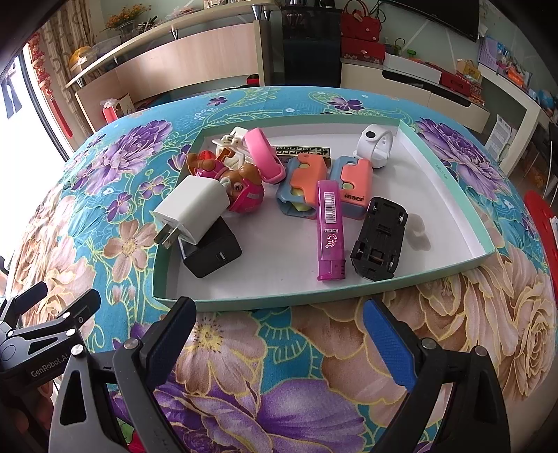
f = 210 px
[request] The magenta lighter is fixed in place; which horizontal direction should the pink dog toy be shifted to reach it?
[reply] right
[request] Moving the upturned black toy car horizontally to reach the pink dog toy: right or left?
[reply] left
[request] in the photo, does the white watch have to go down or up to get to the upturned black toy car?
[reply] down
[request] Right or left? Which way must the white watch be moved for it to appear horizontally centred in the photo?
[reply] left
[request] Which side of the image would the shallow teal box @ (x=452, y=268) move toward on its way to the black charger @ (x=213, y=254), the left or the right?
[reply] left
